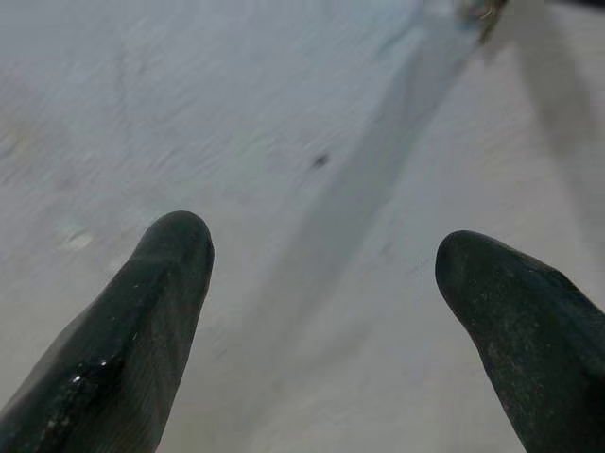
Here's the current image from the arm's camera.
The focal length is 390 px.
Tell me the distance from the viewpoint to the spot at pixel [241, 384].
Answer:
298 mm
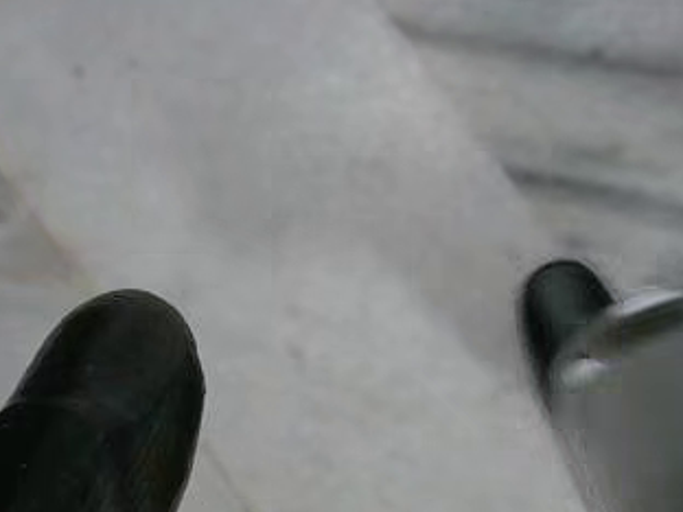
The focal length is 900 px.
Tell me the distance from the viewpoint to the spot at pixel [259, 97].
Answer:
635 mm
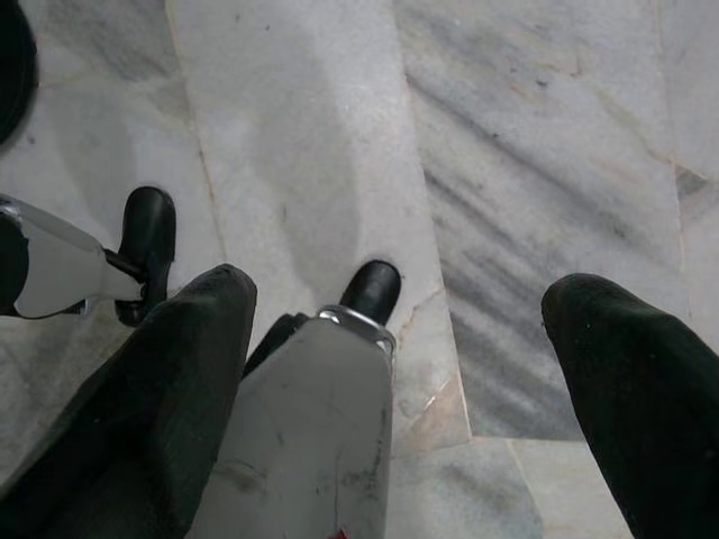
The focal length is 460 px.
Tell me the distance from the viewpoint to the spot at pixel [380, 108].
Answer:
587 mm
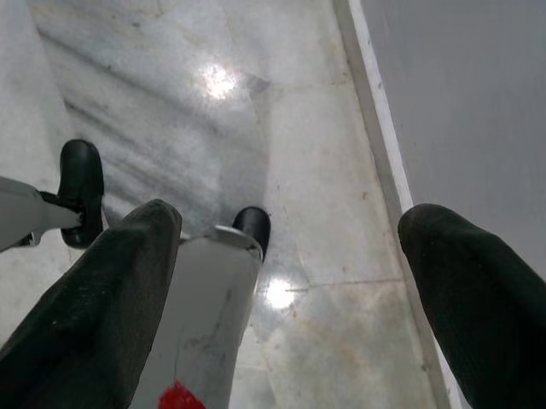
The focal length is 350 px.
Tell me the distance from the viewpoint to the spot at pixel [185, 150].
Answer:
611 mm
